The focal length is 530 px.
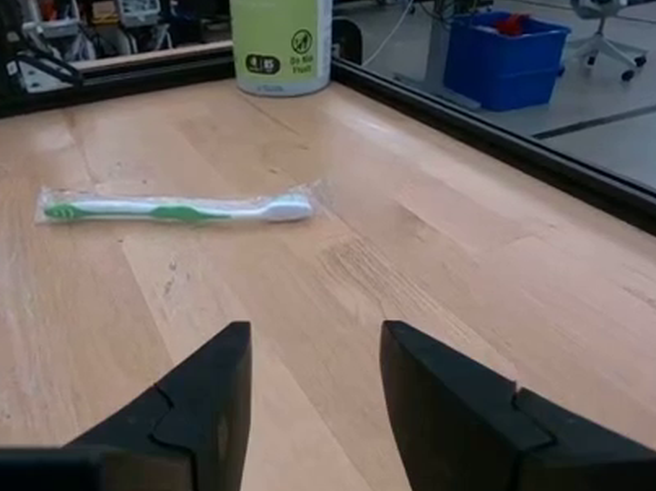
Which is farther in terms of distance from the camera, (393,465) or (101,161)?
(101,161)

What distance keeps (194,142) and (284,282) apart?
8.61 inches

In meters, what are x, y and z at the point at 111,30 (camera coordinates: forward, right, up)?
(1.884, -0.811, 0.809)

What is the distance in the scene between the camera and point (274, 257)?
0.320 metres

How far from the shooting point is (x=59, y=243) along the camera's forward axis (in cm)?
32.6

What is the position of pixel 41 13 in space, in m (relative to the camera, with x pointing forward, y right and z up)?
(1.772, -1.028, 0.835)

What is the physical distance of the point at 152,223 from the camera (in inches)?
13.70

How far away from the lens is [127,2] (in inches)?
71.43

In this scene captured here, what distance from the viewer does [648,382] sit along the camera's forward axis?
9.88 inches

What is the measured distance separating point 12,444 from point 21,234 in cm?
17.5

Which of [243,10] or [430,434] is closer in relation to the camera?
[430,434]

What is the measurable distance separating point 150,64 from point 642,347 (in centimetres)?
56.8

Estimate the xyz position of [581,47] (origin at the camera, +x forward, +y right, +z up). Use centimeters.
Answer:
(345.5, 155.0, 122.2)

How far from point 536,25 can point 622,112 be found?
2.037ft

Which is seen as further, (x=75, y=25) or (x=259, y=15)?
(x=75, y=25)

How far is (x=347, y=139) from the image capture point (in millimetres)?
474

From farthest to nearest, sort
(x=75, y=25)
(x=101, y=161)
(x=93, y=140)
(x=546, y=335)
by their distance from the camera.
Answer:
1. (x=75, y=25)
2. (x=93, y=140)
3. (x=101, y=161)
4. (x=546, y=335)

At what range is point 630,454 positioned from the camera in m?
0.061

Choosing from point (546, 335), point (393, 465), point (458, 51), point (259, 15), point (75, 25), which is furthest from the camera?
point (458, 51)

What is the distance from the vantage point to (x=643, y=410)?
238 mm

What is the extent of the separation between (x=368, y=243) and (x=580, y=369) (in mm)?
136

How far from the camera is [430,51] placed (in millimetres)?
2978

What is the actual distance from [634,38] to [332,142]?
173.92 inches
